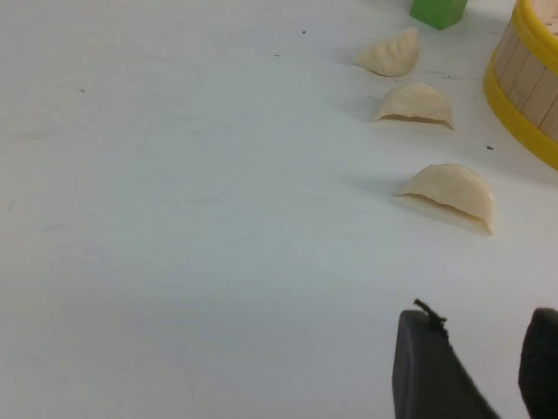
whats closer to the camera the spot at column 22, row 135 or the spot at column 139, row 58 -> The spot at column 22, row 135.
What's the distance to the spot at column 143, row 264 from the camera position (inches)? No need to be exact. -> About 10 inches.
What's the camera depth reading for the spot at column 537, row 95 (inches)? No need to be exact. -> About 13 inches.
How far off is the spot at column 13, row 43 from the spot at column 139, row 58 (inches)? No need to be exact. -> About 3 inches.
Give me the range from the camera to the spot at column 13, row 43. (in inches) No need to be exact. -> About 14 inches.
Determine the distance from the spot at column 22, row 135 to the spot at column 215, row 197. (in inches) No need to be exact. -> About 5 inches.
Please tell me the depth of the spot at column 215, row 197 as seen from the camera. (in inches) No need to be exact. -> About 11 inches.
